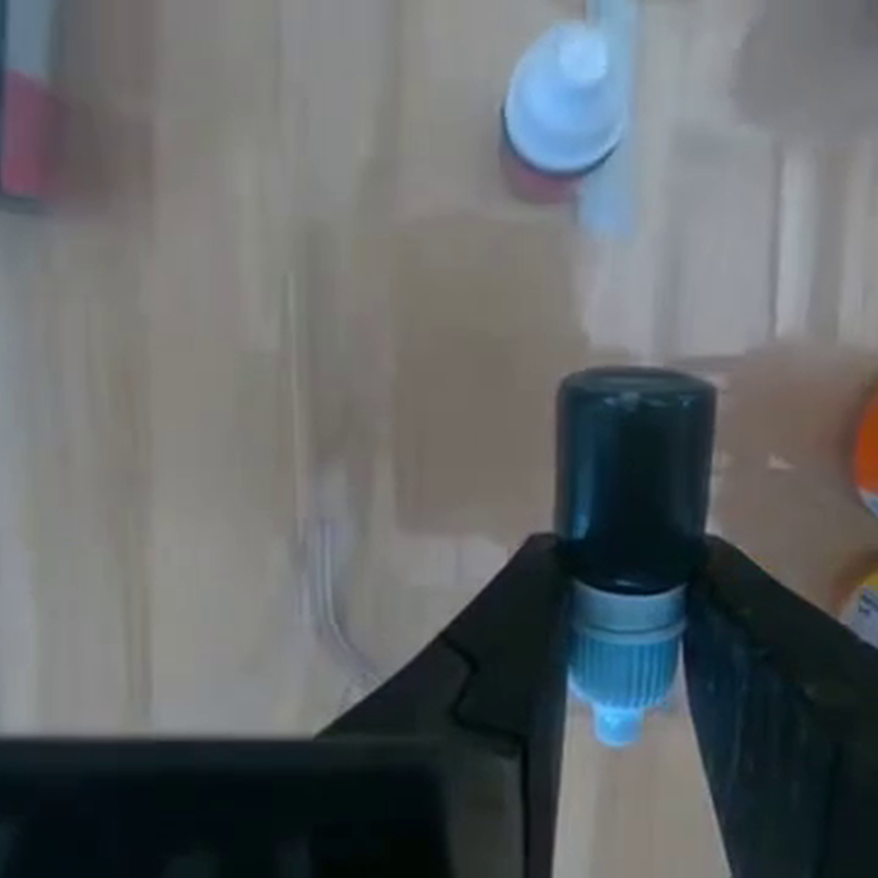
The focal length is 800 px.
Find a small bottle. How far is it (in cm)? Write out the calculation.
Position in the image: (564, 123)
Opposite edges: (501, 112), (623, 112)
Span in pixels = 623 − 501 = 122 px
True span ≈ 1.7 cm
Distance = focal length × true span ÷ span in pixels = 800 × 1.7 ÷ 122 = 11.1 cm
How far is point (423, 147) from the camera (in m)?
0.145
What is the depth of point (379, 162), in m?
0.145
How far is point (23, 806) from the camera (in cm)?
3.6
